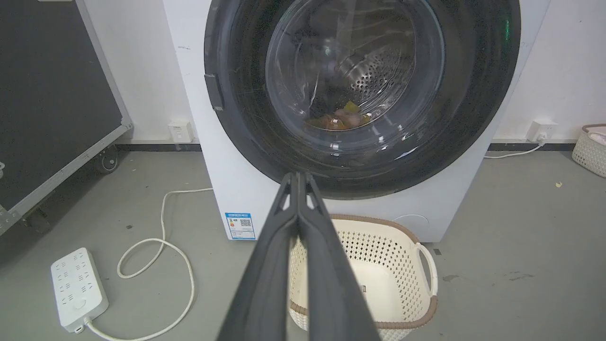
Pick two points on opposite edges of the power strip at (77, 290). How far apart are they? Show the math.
True size ~ 11.3 cm
Opposite edges: (55, 299), (101, 282)
Size in pixels = sqrt((101 - 55)**2 + (299 - 282)**2) = 49 px
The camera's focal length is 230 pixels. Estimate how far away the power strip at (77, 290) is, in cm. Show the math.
Distance from the camera = focal length * true size / size in pixels = 230 * 11.3 / 49 = 53.0 cm
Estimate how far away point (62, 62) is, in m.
0.74
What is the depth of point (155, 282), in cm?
60.5
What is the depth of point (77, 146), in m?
0.82
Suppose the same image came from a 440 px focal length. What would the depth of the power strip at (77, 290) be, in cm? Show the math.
Distance from the camera = focal length * true size / size in pixels = 440 * 11.3 / 49 = 101.5 cm
